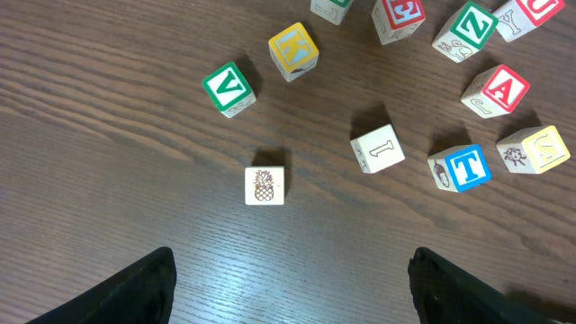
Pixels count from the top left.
For the arm to point straight at the yellow-topped cube @ (294,52), its up/down shift in the gripper's own frame is 0.049 meters up.
You point straight at the green-lettered cube @ (227,86) after moving 0.048 meters to the left and 0.025 meters up.
In the pointing direction, the distance still to close between the jaws and the green-lettered cube @ (227,86) is 0.160 meters.
The distance from the fingertips to the pineapple block @ (263,176) is 0.136 meters.
Looking through the camera, the yellow-topped cube @ (294,52) is about 0.228 meters away.
Measured left/right from the fingertips, the yellow-topped cube @ (294,52) sits 0.004 meters to the right.
